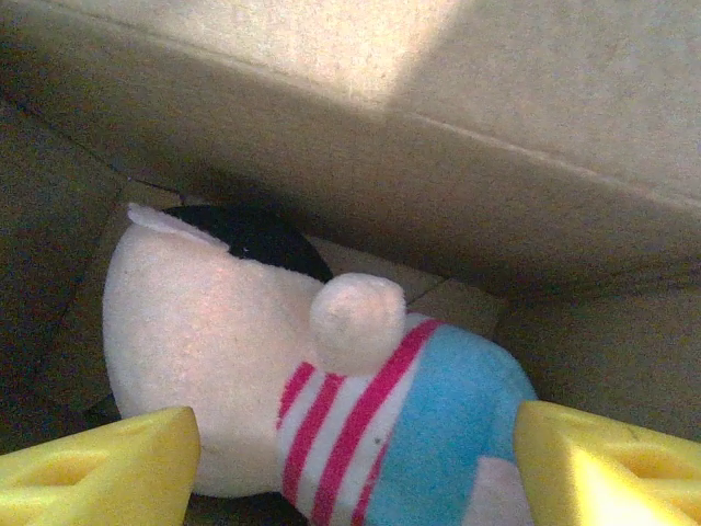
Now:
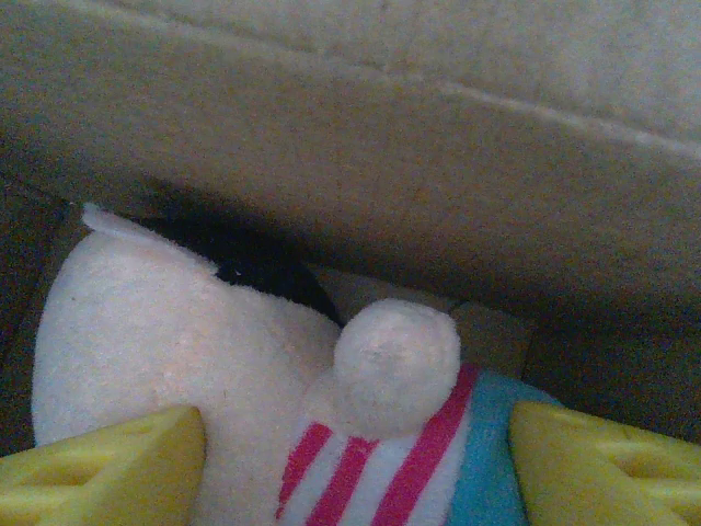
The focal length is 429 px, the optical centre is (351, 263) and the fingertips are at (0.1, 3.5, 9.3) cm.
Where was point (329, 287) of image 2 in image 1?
[326, 257]
